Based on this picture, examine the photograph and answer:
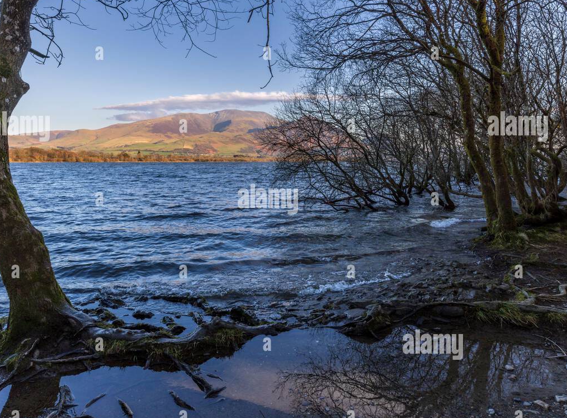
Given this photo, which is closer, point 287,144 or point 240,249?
point 240,249

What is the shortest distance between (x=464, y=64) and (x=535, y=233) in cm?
644

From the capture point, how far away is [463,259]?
38.2ft

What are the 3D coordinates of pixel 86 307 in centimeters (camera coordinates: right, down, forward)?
(-479, 240, 886)

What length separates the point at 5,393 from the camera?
4836 mm

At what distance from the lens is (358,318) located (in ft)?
22.9

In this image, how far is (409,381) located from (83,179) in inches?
3260

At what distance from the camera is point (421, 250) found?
13.7 m

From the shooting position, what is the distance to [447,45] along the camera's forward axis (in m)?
10.6

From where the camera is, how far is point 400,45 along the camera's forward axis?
10333 mm

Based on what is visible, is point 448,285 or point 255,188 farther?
point 255,188

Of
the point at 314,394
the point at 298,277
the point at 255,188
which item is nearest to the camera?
the point at 314,394

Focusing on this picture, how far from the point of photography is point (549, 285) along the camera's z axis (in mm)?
8090

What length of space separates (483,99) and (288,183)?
20.6 metres

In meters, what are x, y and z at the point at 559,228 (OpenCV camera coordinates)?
(9.28, 0.66, 13.05)

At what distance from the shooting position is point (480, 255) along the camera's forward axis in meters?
11.9

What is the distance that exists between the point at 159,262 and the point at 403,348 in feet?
32.9

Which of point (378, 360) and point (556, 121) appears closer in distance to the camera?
point (378, 360)

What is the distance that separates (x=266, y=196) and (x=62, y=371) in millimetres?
34771

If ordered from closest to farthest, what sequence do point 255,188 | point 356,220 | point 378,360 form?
point 378,360 < point 356,220 < point 255,188

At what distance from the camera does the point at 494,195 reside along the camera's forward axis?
13.3m

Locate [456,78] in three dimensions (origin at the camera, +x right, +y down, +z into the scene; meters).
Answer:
(5.24, -3.95, 11.90)

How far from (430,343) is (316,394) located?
2365 millimetres
